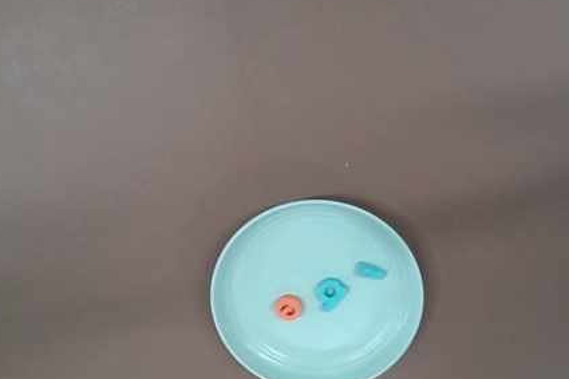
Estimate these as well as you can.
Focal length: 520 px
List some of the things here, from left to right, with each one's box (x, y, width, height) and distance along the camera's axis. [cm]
blue plastic letter: [316, 277, 32, 35], 50.4 cm
blue plastic letter: [356, 262, 31, 18], 48.9 cm

